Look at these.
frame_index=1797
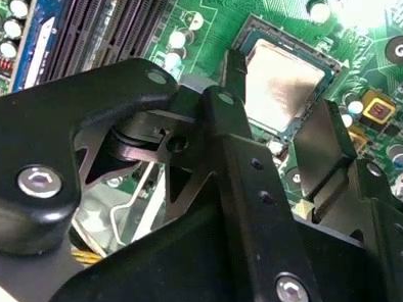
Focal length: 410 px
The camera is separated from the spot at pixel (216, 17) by 15.1 centimetres.
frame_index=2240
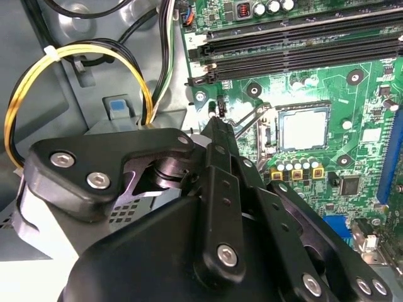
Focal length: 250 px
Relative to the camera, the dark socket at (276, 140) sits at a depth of 21.7 centimetres.
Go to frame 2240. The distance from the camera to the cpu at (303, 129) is 20.6 centimetres.
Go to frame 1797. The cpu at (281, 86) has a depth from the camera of 15.9 centimetres.
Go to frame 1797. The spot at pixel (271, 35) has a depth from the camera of 15.0 centimetres.
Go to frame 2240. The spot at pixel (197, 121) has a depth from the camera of 21.8 centimetres.
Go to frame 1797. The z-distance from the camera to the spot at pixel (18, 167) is 6.9 centimetres.
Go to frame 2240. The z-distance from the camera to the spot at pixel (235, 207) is 8.4 centimetres.
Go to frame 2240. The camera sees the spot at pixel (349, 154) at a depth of 22.0 centimetres.
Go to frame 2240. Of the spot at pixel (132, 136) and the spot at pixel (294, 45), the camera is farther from the spot at pixel (294, 45).
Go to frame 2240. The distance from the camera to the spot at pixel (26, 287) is 10.7 centimetres.
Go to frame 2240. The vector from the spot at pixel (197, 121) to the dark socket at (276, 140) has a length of 7.0 centimetres.
